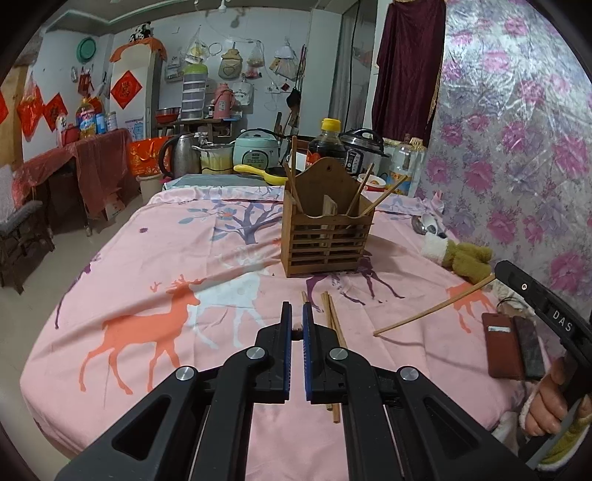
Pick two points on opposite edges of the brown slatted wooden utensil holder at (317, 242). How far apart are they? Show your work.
True size ≈ 20.3 cm
Opposite edges: (325, 271), (331, 157)
Size in the image = √((331 - 325)² + (271 - 157)²) = 114 px
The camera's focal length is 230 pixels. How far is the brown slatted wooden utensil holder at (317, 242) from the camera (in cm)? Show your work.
Depth = focal length × true size / size in the image = 230 × 20.3 / 114 = 41.0 cm
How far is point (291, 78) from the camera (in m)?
1.95
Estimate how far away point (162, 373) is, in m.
0.21
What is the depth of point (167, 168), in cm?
92.8
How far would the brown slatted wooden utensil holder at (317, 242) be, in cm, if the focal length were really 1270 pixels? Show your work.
Depth = focal length × true size / size in the image = 1270 × 20.3 / 114 = 226.1 cm
